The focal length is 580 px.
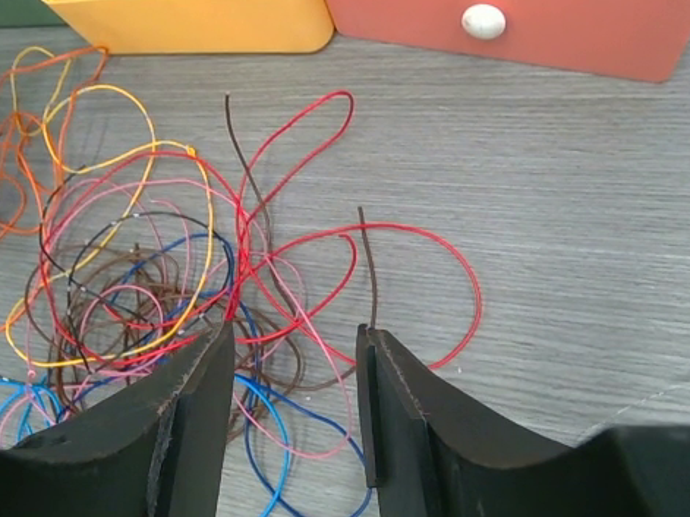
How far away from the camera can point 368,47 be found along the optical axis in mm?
348

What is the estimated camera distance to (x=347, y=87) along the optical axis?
0.342 metres

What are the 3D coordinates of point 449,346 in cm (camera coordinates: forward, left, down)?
(28.1, -5.0, 4.3)

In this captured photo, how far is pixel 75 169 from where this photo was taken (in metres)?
0.372

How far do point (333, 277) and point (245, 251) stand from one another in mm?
50

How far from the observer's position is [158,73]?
38.1 centimetres

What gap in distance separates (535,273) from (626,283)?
0.040 meters

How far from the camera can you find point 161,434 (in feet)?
0.253

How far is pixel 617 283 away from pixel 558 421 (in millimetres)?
70

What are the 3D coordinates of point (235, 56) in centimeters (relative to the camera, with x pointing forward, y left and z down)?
(37.0, 7.1, -13.1)

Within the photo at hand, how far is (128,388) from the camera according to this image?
9.7 centimetres

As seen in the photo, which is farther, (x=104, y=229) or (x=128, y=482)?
(x=104, y=229)

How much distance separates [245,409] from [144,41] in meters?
0.249

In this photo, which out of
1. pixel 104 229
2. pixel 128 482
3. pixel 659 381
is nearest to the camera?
pixel 128 482

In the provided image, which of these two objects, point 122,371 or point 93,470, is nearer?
point 93,470

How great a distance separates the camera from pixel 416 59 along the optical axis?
33.8 centimetres

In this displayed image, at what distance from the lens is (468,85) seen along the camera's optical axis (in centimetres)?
32.4

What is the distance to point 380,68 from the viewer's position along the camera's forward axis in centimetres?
34.1

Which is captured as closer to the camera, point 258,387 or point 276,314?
point 258,387

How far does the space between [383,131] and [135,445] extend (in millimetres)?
280

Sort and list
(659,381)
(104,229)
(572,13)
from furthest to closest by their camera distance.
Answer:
(104,229)
(572,13)
(659,381)

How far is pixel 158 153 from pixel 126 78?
85mm

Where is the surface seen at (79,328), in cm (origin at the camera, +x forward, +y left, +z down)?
(33.0, 15.8, 4.2)
